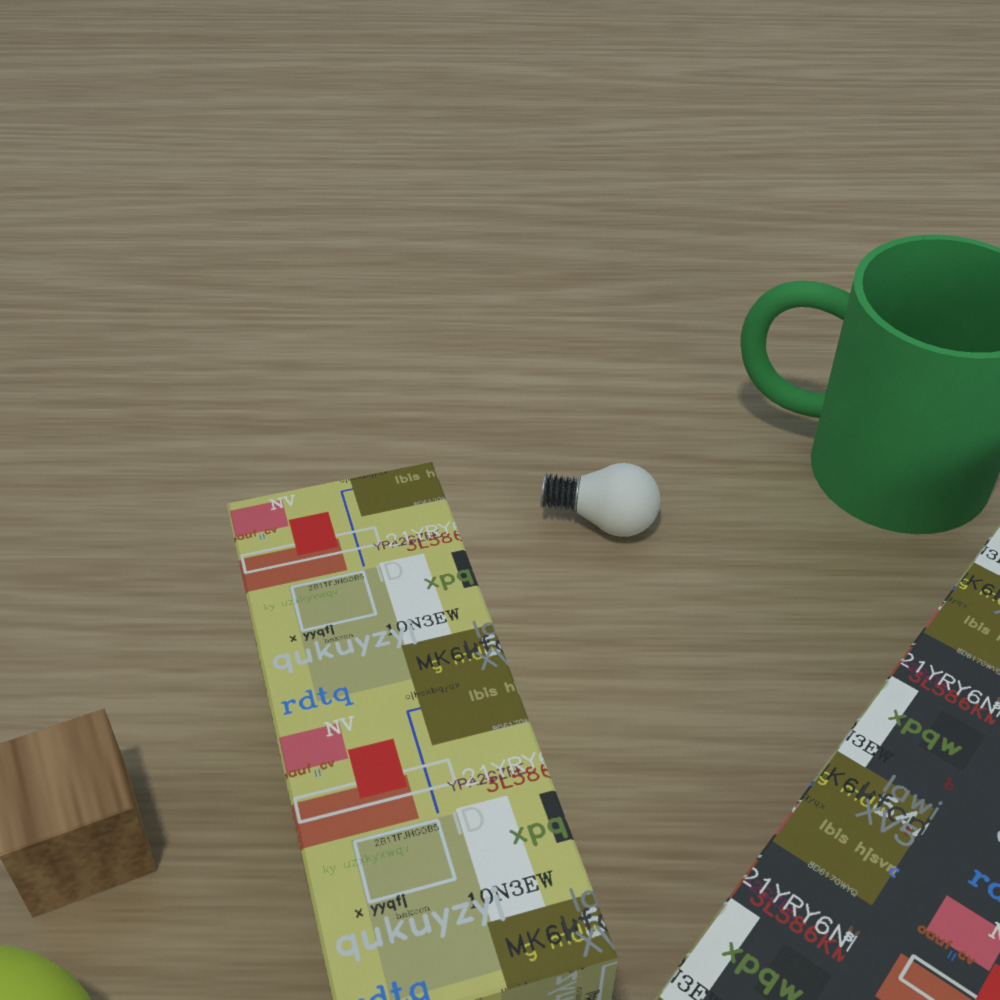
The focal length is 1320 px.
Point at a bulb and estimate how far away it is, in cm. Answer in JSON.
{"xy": [607, 497], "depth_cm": 48.4}
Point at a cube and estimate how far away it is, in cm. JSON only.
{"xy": [69, 814], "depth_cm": 37.6}
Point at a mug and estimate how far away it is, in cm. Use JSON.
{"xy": [898, 389], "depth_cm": 46.0}
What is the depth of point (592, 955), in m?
0.296
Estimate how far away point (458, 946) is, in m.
0.297
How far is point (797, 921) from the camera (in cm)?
33.9
